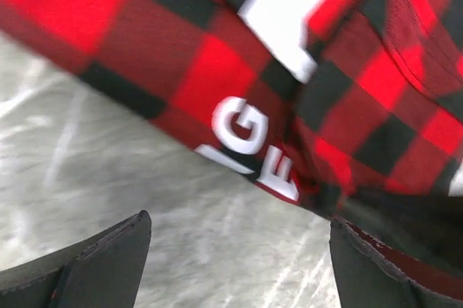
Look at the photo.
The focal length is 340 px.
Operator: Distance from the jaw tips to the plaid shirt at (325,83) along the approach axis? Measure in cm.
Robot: The plaid shirt at (325,83) lies ahead of the gripper tips, along the gripper axis, by 8cm.
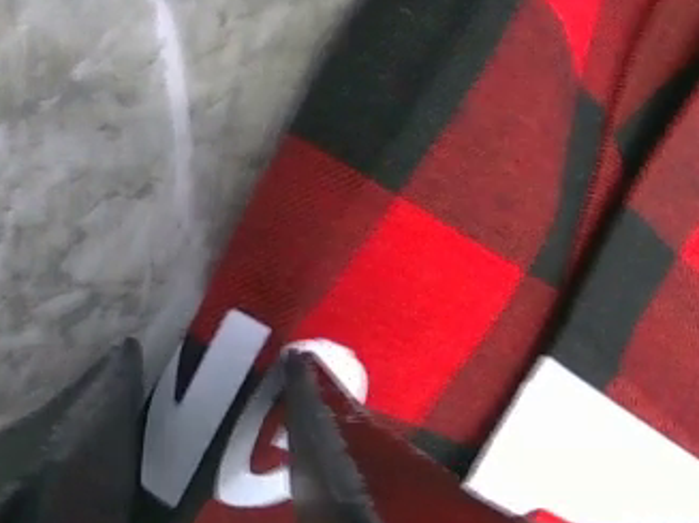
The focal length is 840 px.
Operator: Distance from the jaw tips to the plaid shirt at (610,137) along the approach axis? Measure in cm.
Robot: The plaid shirt at (610,137) lies ahead of the gripper tips, along the gripper axis, by 4cm.
